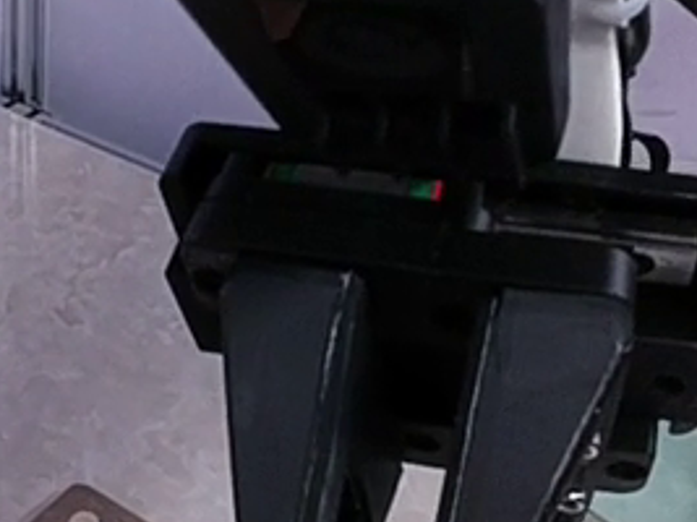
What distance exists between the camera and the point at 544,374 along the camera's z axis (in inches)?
4.80

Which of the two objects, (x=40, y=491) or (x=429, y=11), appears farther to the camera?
(x=40, y=491)

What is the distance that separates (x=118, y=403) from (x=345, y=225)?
16.39 inches

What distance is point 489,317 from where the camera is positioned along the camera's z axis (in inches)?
5.01

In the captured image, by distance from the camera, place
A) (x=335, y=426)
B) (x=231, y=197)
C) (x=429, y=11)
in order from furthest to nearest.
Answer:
(x=231, y=197) > (x=335, y=426) > (x=429, y=11)

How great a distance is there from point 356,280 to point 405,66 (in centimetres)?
5.1

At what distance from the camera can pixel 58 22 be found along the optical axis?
0.81m

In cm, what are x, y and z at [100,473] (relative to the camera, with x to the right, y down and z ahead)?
(-13.4, 11.5, 47.9)

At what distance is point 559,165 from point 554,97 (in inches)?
2.00

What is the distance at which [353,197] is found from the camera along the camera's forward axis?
0.466 ft

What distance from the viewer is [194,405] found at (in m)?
0.54

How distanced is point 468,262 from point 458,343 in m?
0.01

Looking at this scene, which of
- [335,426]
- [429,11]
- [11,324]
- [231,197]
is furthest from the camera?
[11,324]

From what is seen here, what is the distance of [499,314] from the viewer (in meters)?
0.13

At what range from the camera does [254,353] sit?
0.13 m

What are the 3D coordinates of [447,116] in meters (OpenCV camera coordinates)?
(0.011, -0.015, 0.097)

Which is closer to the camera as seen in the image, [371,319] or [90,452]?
[371,319]

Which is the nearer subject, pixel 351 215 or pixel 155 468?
pixel 351 215

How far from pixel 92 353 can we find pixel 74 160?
0.23 meters

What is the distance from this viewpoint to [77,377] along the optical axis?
53.5cm

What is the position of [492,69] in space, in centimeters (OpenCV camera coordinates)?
(1.3, -1.8, 8.5)

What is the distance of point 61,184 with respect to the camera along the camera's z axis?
0.70 metres

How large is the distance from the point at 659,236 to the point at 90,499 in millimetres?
367
